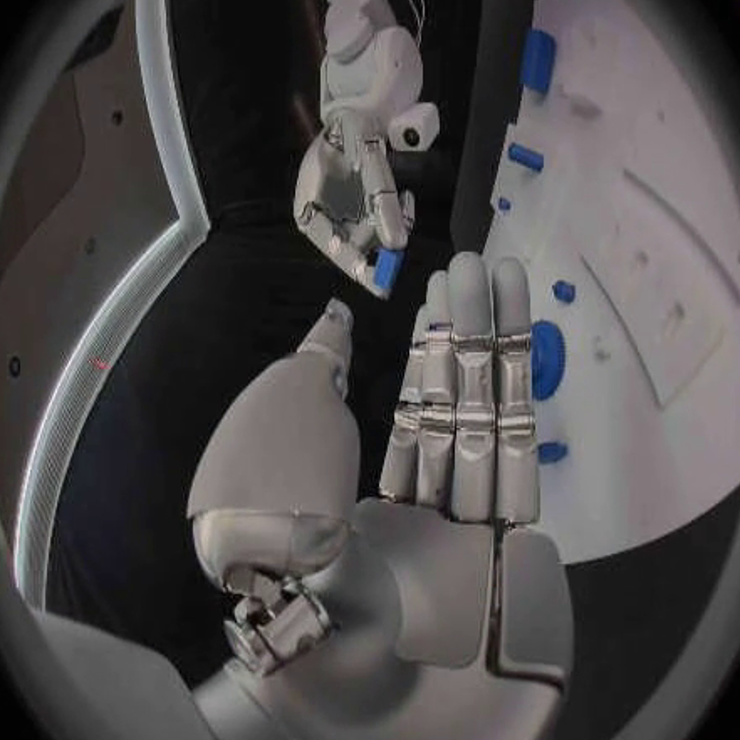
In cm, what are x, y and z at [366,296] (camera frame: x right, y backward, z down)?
(-1.2, -86.1, -22.5)

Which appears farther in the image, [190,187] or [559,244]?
[190,187]

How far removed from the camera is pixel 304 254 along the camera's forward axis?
3.319ft

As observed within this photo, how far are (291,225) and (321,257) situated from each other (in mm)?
377

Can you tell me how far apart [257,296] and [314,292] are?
0.256 metres

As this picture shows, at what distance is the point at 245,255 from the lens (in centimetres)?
105.4

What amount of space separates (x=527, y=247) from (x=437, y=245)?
940mm

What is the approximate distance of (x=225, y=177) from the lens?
43.03 inches

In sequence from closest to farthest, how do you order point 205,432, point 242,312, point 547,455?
point 547,455
point 205,432
point 242,312

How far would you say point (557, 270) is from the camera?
15.6 cm

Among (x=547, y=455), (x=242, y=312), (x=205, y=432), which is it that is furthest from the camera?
(x=242, y=312)

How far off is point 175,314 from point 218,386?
56.2 centimetres

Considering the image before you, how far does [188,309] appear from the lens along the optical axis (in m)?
0.888

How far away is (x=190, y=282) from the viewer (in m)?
1.001

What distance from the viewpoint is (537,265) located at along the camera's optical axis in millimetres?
188

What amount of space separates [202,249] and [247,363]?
1.014 m

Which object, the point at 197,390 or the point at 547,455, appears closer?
the point at 547,455

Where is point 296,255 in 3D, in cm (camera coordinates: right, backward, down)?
(-34.8, -100.9, -43.3)

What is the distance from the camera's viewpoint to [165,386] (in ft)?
2.249

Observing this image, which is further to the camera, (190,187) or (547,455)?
(190,187)

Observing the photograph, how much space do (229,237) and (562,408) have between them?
5.344ft

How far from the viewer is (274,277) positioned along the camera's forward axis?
93.5 centimetres

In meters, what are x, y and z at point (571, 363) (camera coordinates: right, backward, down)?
(0.160, -0.141, -0.005)
